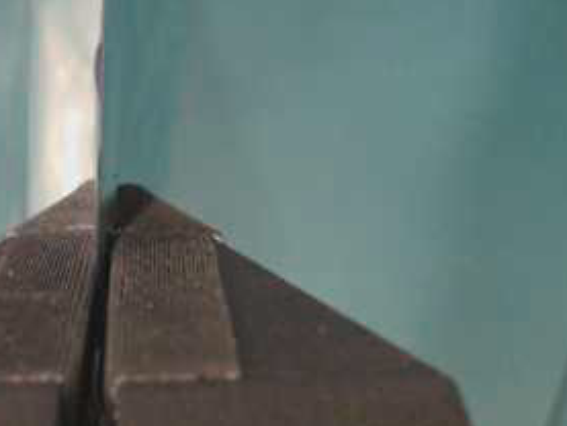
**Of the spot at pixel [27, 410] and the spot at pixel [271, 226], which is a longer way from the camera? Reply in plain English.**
The spot at pixel [271, 226] sits farther back.

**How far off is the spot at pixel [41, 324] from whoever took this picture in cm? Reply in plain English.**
Its depth is about 11 cm.

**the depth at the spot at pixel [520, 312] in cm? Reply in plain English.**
The spot at pixel [520, 312] sits about 37 cm away.

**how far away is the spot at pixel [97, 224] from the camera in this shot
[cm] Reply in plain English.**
13 cm, roughly.

